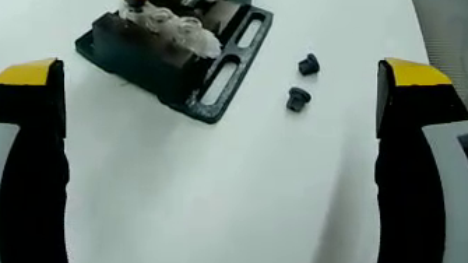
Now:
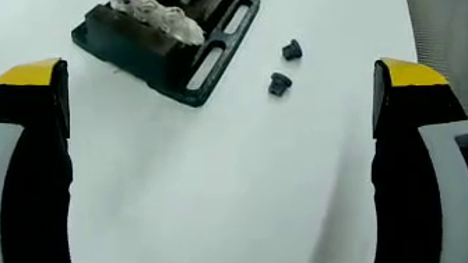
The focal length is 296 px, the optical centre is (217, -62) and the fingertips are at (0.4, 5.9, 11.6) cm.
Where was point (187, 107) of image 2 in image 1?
[201, 123]
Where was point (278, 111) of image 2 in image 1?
[297, 127]
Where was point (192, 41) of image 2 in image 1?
[207, 53]
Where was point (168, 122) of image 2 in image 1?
[180, 137]
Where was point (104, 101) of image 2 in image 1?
[111, 113]
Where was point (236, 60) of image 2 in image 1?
[250, 75]
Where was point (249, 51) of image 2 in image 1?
[263, 65]
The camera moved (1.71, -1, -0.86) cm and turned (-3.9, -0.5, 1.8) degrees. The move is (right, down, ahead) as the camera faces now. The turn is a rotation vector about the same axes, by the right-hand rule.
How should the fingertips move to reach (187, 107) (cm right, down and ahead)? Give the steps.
Same point in image 1: (201, 123)
Lens distortion: too large to triangulate
Depth by eye: about 20.5 cm
Right of the camera: about -2.3 cm
Down from the camera: about 13.2 cm
Offset = (right, down, depth) - fingertips = (-2.3, 13.2, 20.5) - (0.4, 5.9, 11.6) = (-2.7, 7.3, 8.9) cm
Would closing now pinch that exact spot? no
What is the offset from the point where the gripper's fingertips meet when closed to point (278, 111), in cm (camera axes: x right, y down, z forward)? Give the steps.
Same point in image 1: (297, 127)
Lens distortion: too large to triangulate
Depth by eye: about 20.5 cm
Right of the camera: about 5.0 cm
Down from the camera: about 13.9 cm
Offset = (right, down, depth) - fingertips = (5.0, 13.9, 20.5) - (0.4, 5.9, 11.6) = (4.6, 8.0, 8.9) cm
Would closing now pinch that exact spot? no
